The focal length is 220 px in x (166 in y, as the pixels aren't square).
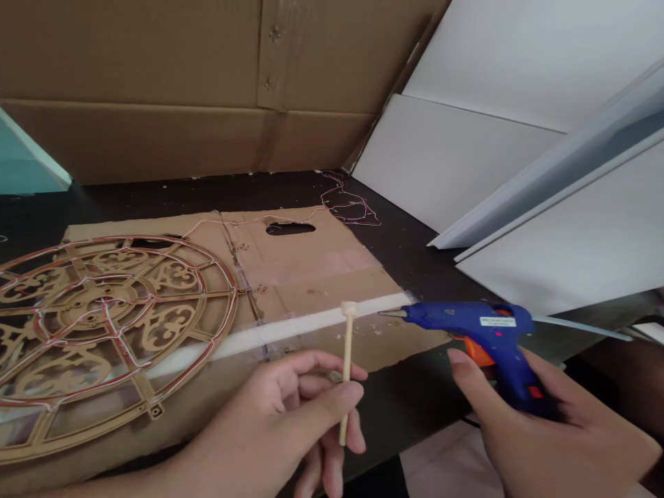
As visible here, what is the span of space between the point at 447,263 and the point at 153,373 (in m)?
0.44

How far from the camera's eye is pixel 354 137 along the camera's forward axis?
54.4cm

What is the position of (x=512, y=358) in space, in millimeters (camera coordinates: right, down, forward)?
(141, 118, 211)

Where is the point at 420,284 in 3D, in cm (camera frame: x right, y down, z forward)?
(12.3, 6.9, 35.4)

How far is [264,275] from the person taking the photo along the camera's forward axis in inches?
10.69

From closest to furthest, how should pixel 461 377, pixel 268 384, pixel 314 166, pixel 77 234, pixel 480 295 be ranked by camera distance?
pixel 268 384, pixel 461 377, pixel 77 234, pixel 480 295, pixel 314 166

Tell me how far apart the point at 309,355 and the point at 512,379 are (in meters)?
0.17

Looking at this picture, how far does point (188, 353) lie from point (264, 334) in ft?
0.24

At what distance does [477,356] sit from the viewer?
21.4cm

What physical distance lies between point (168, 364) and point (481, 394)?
0.840 feet

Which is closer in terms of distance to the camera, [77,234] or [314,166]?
[77,234]

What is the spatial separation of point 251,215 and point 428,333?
33.2 centimetres

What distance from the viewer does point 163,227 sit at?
0.28 metres

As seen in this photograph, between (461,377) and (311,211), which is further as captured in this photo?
(311,211)

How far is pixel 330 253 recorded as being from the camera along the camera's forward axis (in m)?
0.34

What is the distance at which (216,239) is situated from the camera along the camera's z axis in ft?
0.97

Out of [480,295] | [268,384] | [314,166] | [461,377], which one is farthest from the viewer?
[314,166]

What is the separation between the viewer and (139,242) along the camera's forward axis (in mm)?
251

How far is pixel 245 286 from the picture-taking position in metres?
0.25

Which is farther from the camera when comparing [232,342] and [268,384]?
[232,342]

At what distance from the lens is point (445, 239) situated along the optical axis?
42.0cm

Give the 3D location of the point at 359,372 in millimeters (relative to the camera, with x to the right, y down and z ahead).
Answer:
(20, 129, 180)

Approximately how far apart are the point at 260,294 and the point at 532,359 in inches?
9.79
